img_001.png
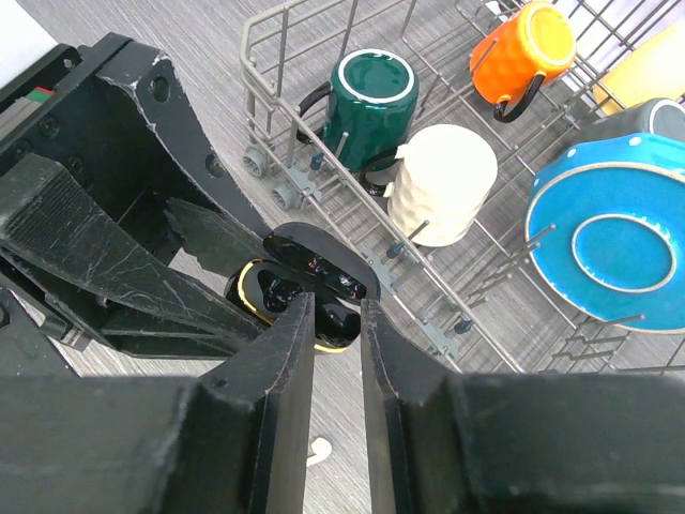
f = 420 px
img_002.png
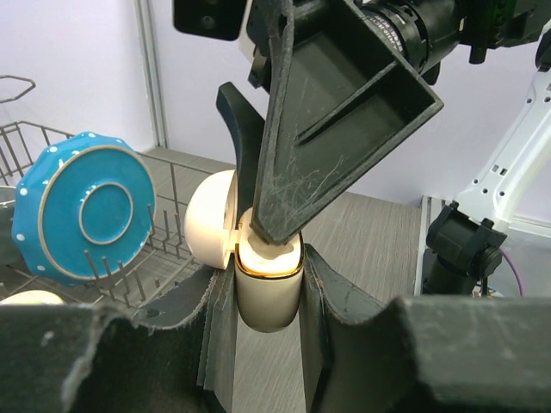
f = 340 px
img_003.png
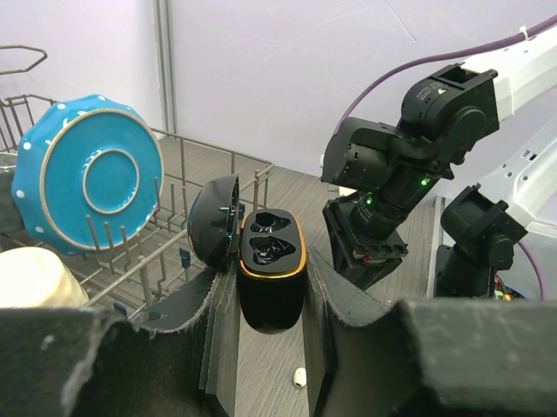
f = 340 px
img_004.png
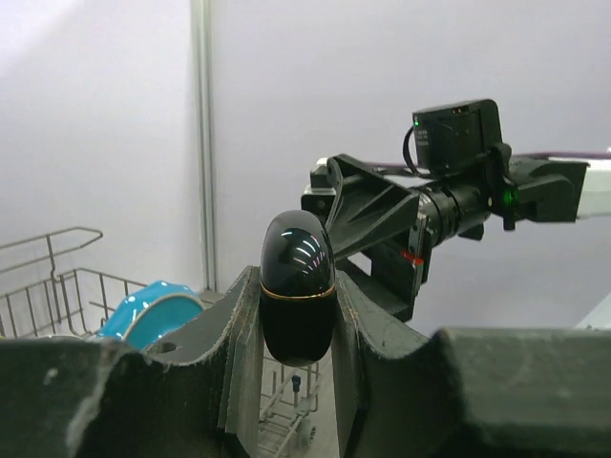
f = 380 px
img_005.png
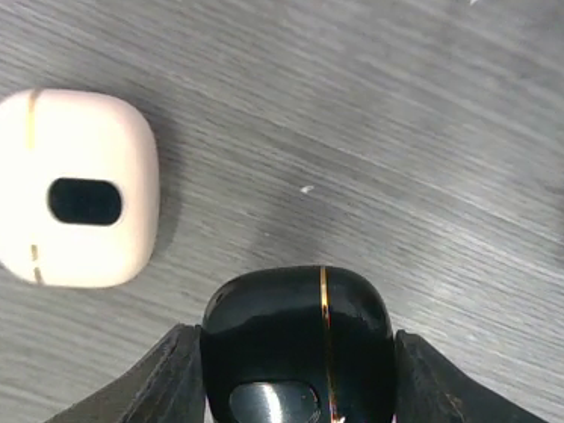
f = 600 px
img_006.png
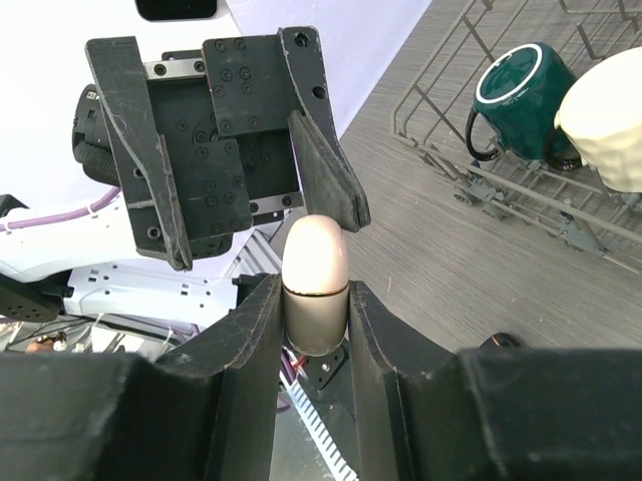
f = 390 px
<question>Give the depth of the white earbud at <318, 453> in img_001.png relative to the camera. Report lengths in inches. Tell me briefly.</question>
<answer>Around 14.9in.</answer>
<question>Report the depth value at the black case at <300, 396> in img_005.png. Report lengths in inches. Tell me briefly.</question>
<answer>5.1in, roughly.</answer>
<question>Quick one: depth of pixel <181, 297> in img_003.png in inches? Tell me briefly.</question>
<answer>The depth is 3.4in.</answer>
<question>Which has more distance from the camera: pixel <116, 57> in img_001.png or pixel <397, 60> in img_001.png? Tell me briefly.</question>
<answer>Pixel <397, 60> in img_001.png is more distant.</answer>
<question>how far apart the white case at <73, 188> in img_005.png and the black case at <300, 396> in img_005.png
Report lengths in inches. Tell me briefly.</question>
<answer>Close to 3.1in.</answer>
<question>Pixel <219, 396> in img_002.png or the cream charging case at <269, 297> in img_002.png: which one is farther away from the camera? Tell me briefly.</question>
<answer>The cream charging case at <269, 297> in img_002.png is further.</answer>
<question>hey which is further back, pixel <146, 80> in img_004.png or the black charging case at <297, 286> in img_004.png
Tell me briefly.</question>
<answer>Pixel <146, 80> in img_004.png is further away.</answer>
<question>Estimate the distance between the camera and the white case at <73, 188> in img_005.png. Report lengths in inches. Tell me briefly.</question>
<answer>I'd say 6.1in.</answer>
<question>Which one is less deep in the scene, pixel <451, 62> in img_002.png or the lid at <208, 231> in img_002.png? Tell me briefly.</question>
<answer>Looks like the lid at <208, 231> in img_002.png.</answer>
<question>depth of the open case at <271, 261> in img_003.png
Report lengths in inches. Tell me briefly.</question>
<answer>Close to 4.5in.</answer>
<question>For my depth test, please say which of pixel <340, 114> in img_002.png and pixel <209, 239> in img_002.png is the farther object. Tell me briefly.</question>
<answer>pixel <340, 114> in img_002.png</answer>
